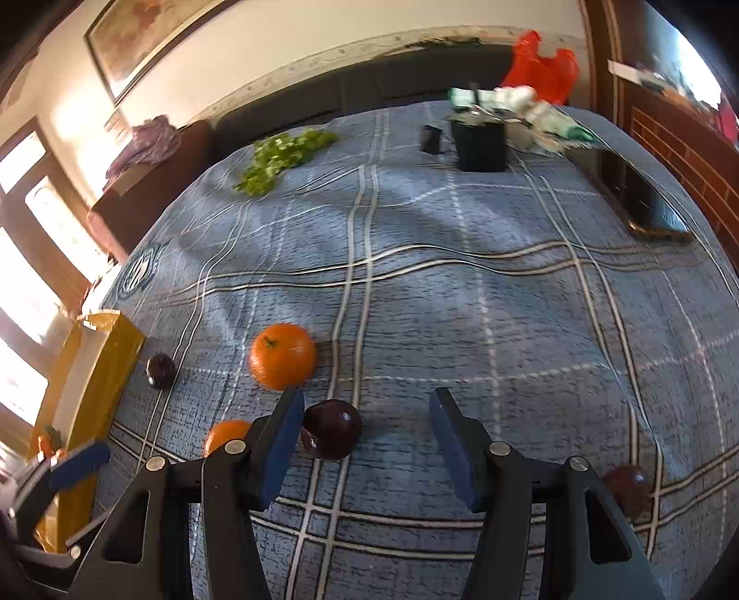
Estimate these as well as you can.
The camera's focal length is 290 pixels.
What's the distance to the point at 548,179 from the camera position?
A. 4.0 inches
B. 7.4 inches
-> B
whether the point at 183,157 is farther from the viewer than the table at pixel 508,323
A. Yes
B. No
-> A
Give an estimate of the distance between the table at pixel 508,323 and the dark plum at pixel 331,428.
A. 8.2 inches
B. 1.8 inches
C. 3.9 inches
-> C
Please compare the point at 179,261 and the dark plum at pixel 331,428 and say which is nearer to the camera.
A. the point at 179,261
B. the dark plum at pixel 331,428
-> B
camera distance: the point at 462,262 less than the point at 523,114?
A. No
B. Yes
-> B
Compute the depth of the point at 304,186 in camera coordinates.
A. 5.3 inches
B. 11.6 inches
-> B
